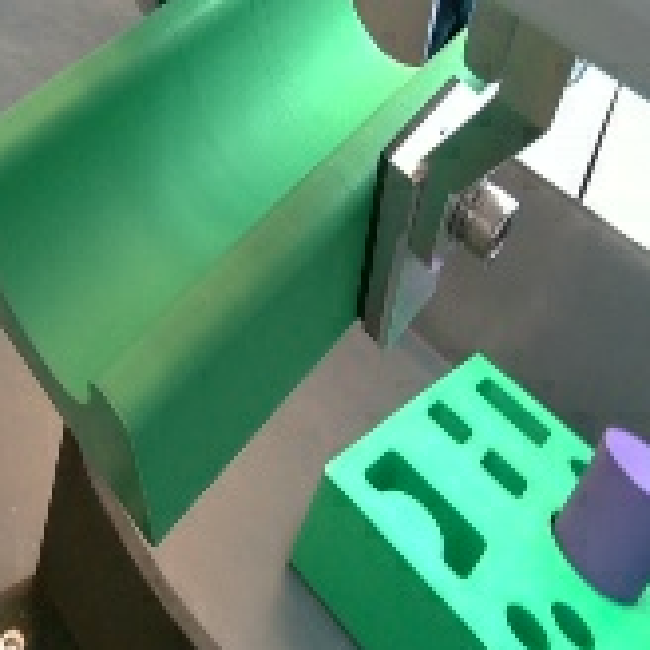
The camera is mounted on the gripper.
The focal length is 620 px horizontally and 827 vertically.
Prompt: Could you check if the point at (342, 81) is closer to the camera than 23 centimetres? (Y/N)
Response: Y

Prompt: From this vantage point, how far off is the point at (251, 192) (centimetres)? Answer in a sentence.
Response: In camera coordinates, the point at (251, 192) has a depth of 12.3 centimetres.

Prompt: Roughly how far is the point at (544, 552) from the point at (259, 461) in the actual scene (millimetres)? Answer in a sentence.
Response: The vector from the point at (544, 552) to the point at (259, 461) has a length of 163 millimetres.

